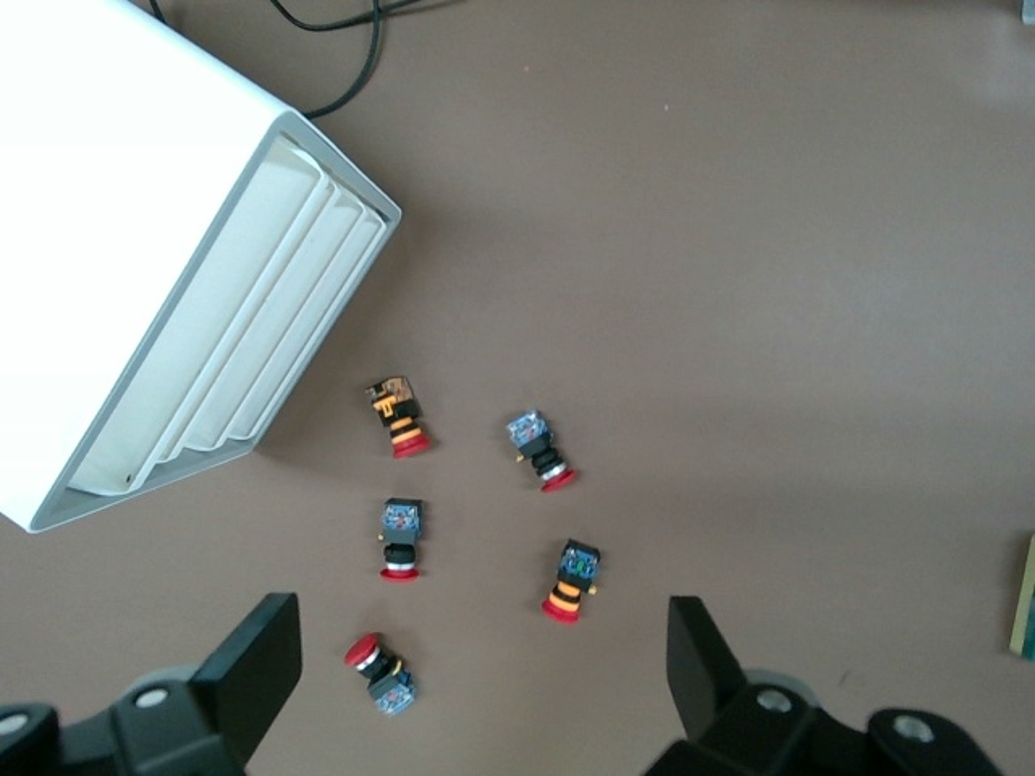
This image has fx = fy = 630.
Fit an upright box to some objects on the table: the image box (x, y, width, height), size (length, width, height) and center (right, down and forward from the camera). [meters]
1. small toy figure: [365, 377, 65, 82]; [0.075, 0.035, 0.035]; [-0.114, 0.028, 0.615] m
2. small toy figure: [542, 538, 58, 86]; [0.081, 0.040, 0.030]; [0.055, 0.192, 0.623] m
3. small toy figure: [378, 498, 46, 86]; [0.082, 0.036, 0.025]; [-0.115, 0.150, 0.628] m

